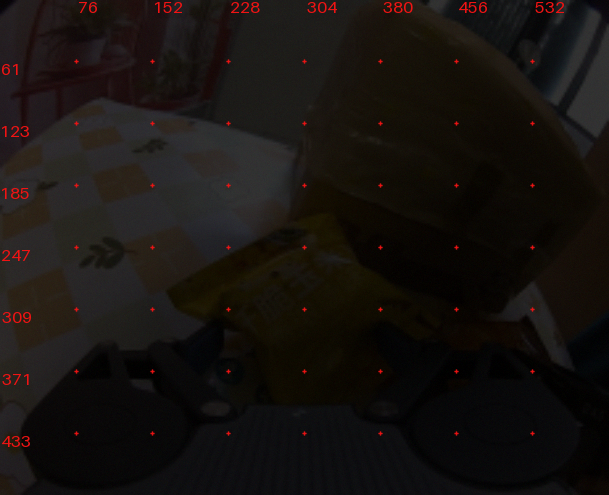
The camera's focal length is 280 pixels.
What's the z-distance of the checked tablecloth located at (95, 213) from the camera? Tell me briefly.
197 mm.
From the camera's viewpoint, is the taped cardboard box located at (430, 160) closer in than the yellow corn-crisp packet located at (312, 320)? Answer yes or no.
no
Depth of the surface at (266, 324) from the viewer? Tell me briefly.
Maybe 122 mm.
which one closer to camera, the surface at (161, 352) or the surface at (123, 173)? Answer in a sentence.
Pretty sure it's the surface at (161, 352).
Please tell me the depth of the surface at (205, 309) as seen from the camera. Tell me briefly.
Close to 129 mm.
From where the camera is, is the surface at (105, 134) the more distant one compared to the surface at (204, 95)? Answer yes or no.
no
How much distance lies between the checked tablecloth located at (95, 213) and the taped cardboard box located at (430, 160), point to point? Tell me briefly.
Around 271 mm, point to point.
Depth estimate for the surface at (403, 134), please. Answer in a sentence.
It's roughly 163 mm from the lens.
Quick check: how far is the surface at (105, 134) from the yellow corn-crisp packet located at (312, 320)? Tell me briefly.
Looks like 344 mm.
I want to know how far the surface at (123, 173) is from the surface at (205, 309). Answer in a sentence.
I get 207 mm.
